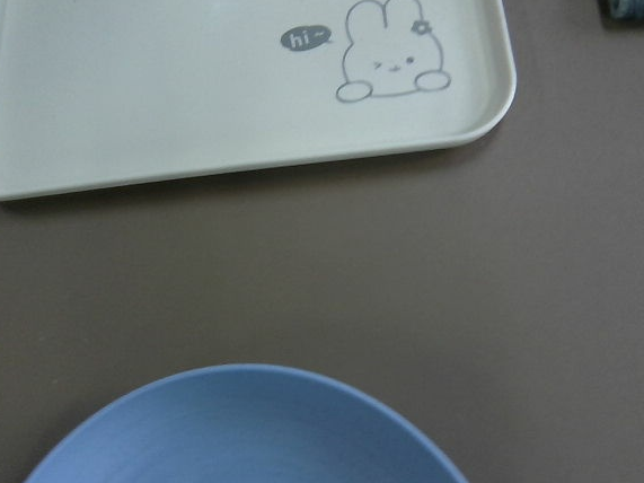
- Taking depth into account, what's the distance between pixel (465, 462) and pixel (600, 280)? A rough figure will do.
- approximately 10 cm
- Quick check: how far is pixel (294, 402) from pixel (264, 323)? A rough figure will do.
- approximately 5 cm
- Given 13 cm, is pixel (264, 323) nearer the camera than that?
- no
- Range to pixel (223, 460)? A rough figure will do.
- approximately 23 cm
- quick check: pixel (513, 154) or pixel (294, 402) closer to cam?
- pixel (294, 402)
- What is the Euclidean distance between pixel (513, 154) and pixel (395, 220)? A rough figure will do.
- approximately 7 cm
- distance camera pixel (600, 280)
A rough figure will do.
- approximately 24 cm
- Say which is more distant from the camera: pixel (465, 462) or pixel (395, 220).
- pixel (395, 220)
